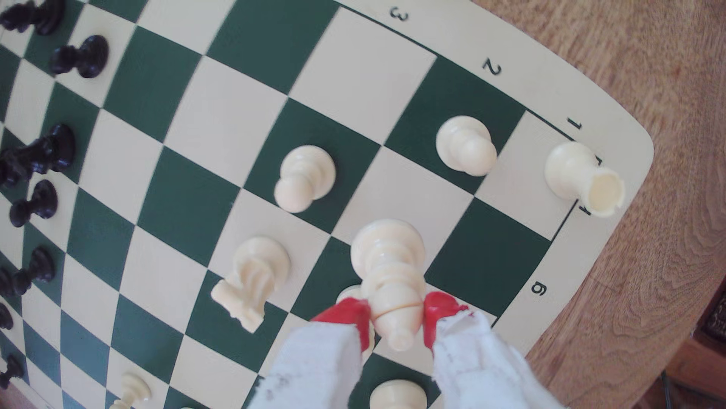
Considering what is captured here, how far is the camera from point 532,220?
0.165 meters

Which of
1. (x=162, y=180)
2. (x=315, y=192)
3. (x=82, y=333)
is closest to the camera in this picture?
(x=315, y=192)

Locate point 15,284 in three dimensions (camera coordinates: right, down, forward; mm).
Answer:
(-170, 33, 144)

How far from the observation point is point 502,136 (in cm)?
15.6

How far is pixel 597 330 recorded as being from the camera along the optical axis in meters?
0.182

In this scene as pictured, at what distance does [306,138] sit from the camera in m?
0.157

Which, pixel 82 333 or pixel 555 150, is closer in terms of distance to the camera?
pixel 555 150

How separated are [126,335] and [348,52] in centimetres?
16.0

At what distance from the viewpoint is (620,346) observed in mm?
186

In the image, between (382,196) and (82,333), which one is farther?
(82,333)

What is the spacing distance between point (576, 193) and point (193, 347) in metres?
0.165

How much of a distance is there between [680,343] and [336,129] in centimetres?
20.3

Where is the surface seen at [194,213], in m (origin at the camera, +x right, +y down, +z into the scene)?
(-0.070, 0.000, 0.164)

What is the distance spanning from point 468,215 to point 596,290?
6.9 centimetres

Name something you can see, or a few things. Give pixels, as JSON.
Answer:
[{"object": "bishop", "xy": [388, 275]}]

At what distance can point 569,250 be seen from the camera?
16.8 centimetres

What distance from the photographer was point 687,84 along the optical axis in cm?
14.9

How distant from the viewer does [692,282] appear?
17.7 centimetres
